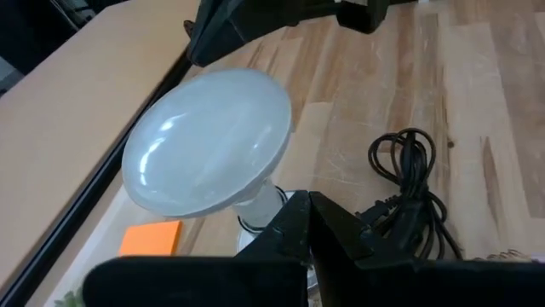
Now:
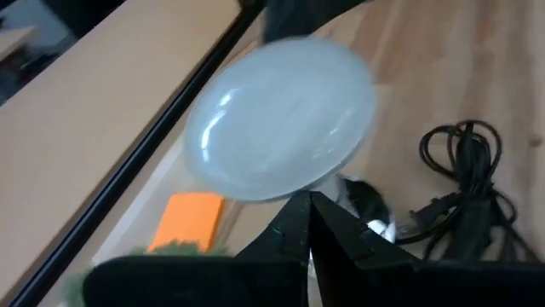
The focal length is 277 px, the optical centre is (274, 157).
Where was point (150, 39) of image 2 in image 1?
[101, 72]
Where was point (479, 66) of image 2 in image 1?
[402, 79]
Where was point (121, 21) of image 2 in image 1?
[71, 55]
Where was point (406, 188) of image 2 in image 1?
[348, 196]
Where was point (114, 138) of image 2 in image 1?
[66, 176]
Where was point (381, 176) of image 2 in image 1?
[326, 188]
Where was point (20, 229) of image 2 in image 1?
out of view
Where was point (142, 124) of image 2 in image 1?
[96, 158]
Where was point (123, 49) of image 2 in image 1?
[74, 84]
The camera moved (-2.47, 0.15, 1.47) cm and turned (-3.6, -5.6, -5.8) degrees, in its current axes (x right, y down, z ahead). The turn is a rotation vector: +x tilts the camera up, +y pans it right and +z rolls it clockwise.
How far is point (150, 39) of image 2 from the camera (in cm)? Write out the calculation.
Same point in image 1: (101, 72)
Lens distortion: small
With the camera's turn undone = (101, 72) rotated by (3.6, 5.6, 5.8) degrees = (143, 42)
Parallax in x = 143 − 150 = -7 px, too small to triangulate
Estimated depth ≈ 72.7 cm
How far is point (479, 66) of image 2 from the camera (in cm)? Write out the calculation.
Same point in image 1: (402, 79)
Lens distortion: small
With the camera's turn undone = (402, 79) rotated by (3.6, 5.6, 5.8) degrees = (448, 71)
Parallax in x = 448 − 479 = -31 px
Pixels from centre = 448 − 274 = 174 px
Depth = (focal length × move right − pixels from centre × move ahead) ÷ parallax = (277 × (-2.47) − 174 × 1.47) ÷ (-31) = (-684.19 − 255.78) ÷ (-31) = -939.97 ÷ (-31) = 30.3 cm
